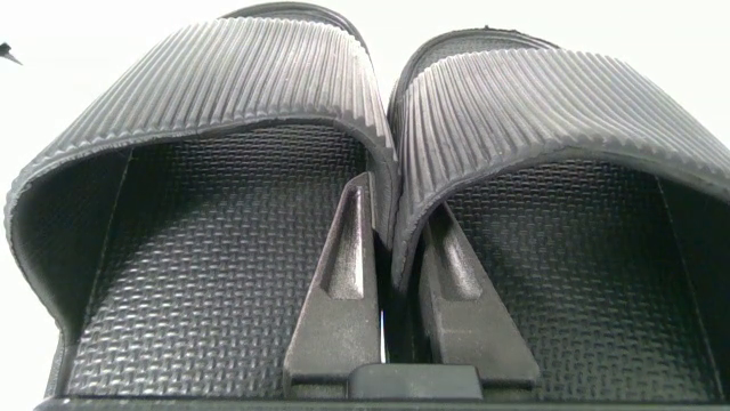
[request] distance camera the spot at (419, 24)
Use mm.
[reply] about 316 mm
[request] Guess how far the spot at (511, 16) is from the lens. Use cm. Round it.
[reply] about 30 cm
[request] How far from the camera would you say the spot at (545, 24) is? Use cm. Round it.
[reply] about 29 cm
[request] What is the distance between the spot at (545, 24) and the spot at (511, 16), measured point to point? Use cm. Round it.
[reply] about 3 cm
